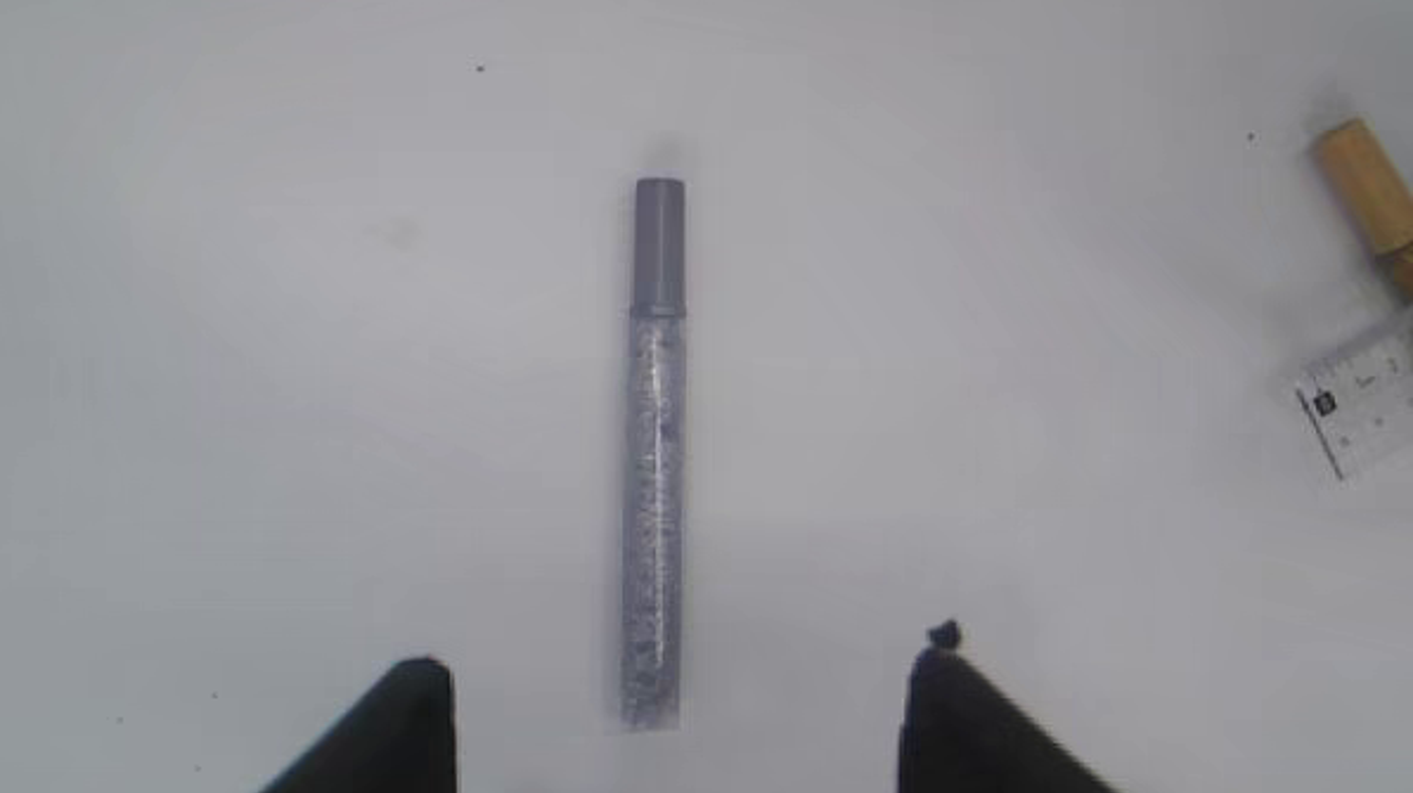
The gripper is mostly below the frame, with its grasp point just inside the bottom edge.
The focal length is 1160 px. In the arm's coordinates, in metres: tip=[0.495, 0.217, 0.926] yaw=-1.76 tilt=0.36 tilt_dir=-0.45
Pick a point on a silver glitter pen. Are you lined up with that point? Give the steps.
Silver glitter pen: pixel (659, 311)
Spot straight below the gripper: (607, 565)
Gap right in the picture ≈ 0.011 m
Gap up in the picture ≈ 0.060 m
Picture right, in the arm's axes = (cos(yaw), sin(yaw)) = (cos(-1.76), sin(-1.76)) = (-0.188, -0.982)
Picture up, in the arm's axes = (-sin(yaw), cos(yaw)) = (0.982, -0.188)
Move = gap right * picture right + gap up * picture up = 0.011 * (-0.188, -0.982) + 0.060 * (0.982, -0.188) = (0.057, -0.022) m
Target = tip + move = (0.495, 0.217) + (0.057, -0.022) = (0.552, 0.195) m
Length of the move = sqrt(0.057^2 + (-0.022)^2) = 0.061 m
Lined up (within 0.02 m)? 0.061 >= 0.02, so no
